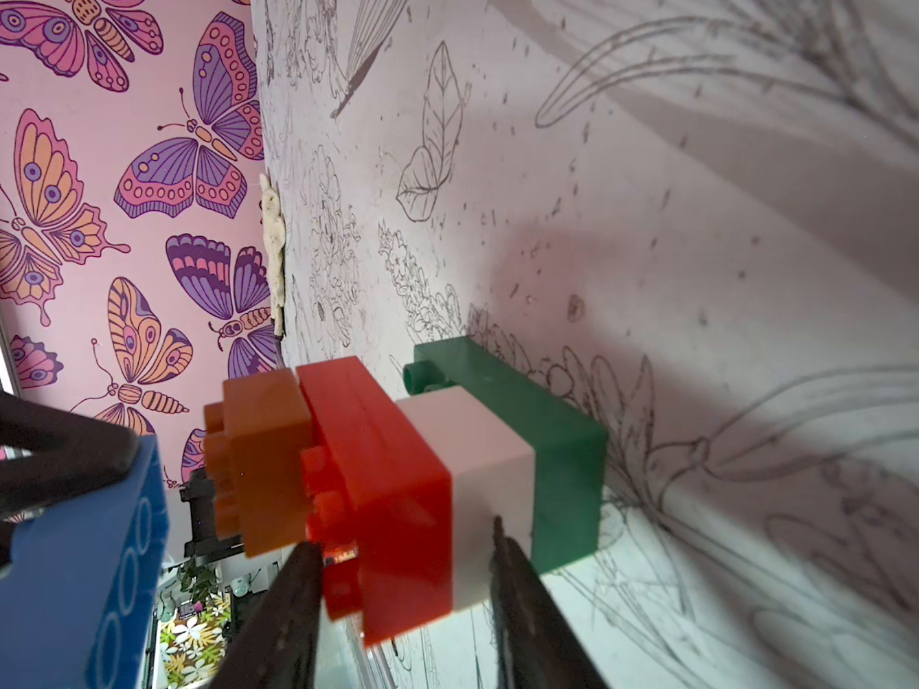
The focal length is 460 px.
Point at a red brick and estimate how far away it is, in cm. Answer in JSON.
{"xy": [377, 471], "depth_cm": 9.0}
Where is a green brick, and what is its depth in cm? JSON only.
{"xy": [549, 442], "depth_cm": 9.7}
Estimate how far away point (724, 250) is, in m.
0.074
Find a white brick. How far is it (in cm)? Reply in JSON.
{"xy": [477, 450], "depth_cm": 9.5}
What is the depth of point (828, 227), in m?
0.061
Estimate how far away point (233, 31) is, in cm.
65.3
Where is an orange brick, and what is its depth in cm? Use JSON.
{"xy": [259, 464], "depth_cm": 10.7}
